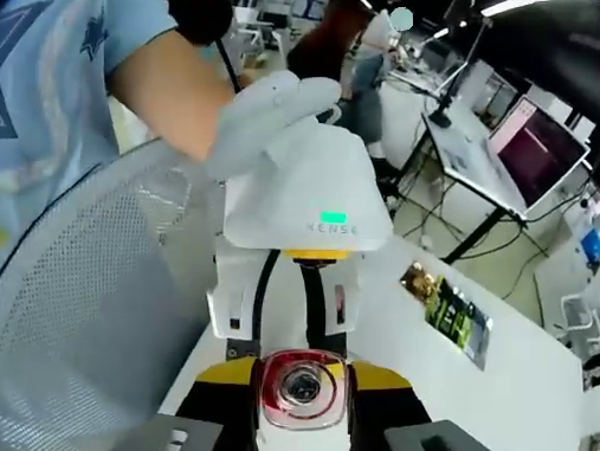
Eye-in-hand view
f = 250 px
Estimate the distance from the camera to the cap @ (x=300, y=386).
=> 88mm.
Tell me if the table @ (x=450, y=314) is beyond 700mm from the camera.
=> No.
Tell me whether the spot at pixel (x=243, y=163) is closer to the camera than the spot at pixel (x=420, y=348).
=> Yes.
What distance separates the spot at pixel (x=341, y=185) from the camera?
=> 82mm.
